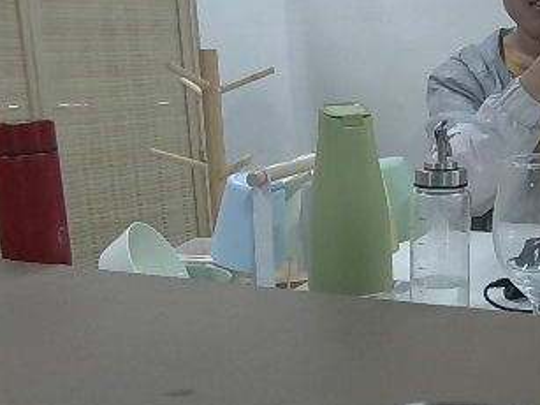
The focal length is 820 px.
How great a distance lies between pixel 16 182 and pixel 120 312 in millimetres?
265

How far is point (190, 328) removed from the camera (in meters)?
0.548

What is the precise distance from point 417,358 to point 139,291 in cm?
26.1

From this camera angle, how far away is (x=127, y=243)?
815 millimetres

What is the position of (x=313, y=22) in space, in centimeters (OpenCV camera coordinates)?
(14.4, -57.8, 267.0)

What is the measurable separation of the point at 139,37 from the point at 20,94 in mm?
330

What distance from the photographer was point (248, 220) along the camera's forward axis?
2.546 feet

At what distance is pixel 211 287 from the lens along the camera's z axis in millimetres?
641

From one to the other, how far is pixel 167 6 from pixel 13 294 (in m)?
1.358

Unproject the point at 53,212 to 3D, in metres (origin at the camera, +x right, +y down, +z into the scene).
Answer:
(-0.207, 0.010, 0.826)

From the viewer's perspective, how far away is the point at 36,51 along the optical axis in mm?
1675

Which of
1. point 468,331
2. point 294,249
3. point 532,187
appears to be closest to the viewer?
point 468,331

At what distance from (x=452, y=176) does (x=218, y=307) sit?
29.4 cm

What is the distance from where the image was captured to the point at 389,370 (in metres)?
0.446

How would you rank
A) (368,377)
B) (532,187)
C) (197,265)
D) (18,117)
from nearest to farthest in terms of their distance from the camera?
(368,377) → (532,187) → (197,265) → (18,117)

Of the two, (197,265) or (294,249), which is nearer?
(294,249)

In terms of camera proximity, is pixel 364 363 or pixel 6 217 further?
pixel 6 217

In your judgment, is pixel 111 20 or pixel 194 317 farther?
pixel 111 20

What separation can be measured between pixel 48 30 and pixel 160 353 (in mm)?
1317

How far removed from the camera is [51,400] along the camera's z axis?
445mm

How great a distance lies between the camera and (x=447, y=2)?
2440 millimetres

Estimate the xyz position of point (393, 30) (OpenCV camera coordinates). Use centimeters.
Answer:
(38.1, -53.0, 253.8)

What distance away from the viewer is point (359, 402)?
0.407 m
